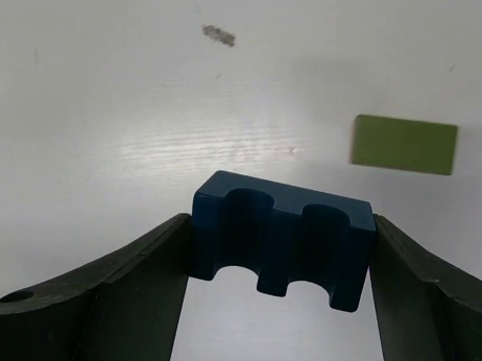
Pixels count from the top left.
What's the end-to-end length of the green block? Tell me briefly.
Probably 2.3 inches.
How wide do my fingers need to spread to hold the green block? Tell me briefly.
The green block: about 1.1 inches.
